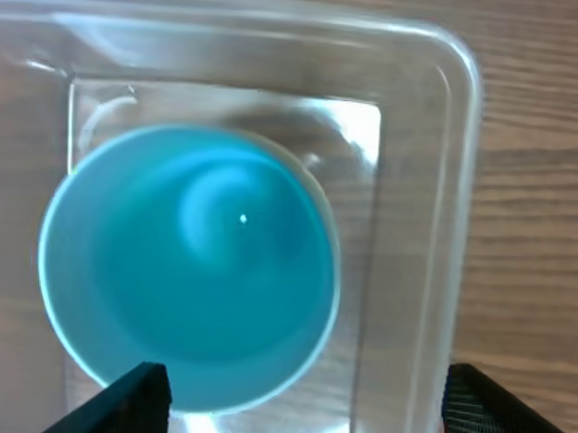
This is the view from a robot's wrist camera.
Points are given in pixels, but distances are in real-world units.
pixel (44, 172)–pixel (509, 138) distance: 0.239 meters
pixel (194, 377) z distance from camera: 0.137 meters
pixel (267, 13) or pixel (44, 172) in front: Pixel (267, 13)
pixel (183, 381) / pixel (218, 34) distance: 0.118 meters
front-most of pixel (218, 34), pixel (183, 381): Pixel (183, 381)
